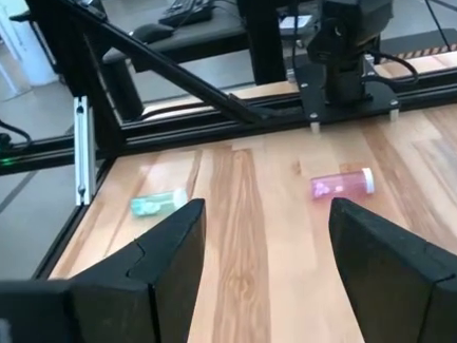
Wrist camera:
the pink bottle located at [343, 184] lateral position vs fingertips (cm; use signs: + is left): -10
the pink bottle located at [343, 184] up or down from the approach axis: down
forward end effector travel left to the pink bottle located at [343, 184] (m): 0.23
